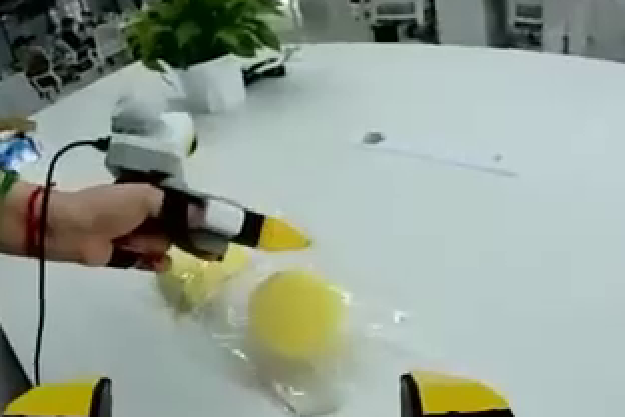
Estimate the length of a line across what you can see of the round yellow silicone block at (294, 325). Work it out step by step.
True span ≈ 7.7 cm
Edges: (286, 360), (308, 272)
Apparent span = √((308 - 286)² + (360 - 272)²) = 91 px
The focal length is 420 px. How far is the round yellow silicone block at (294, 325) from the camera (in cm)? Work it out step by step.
Depth = focal length · true span / apparent span = 420 · 7.7 / 91 = 35.5 cm
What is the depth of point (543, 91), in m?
0.672
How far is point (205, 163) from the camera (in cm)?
77.2
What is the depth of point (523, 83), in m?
0.725
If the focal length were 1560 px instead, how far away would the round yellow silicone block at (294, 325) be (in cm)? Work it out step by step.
Depth = focal length · true span / apparent span = 1560 · 7.7 / 91 = 132.0 cm
